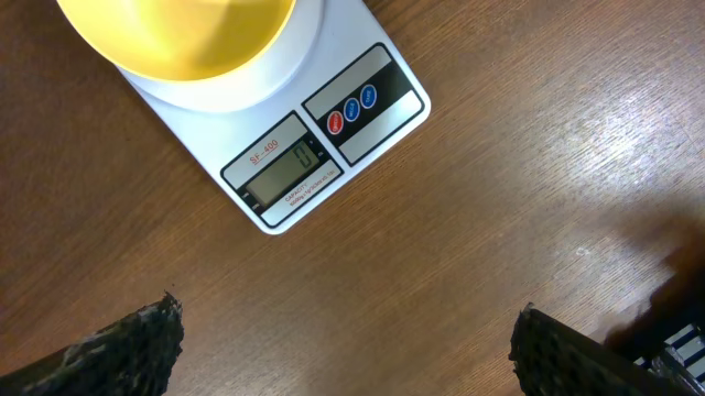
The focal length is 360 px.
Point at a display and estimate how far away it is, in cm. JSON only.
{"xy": [297, 161], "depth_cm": 25.0}
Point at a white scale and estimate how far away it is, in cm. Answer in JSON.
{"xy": [288, 125], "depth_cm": 24.3}
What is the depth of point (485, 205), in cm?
28.2
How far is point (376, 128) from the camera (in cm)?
25.1
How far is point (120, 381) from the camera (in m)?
0.072
